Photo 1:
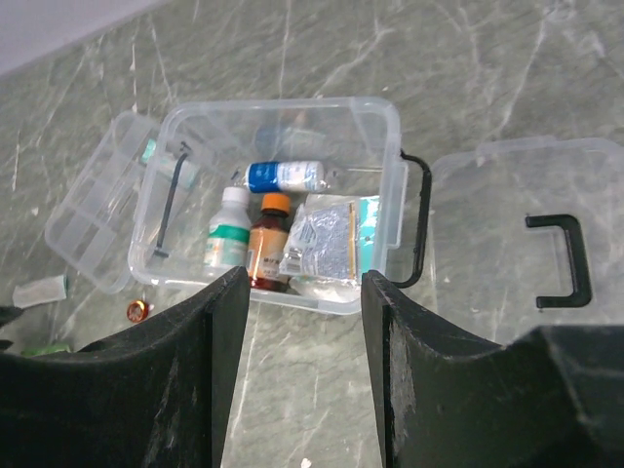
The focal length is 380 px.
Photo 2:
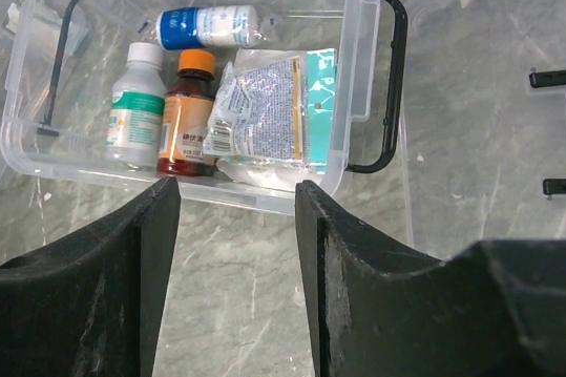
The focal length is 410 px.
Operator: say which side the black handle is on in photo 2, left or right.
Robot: Right.
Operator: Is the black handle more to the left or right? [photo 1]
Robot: Right.
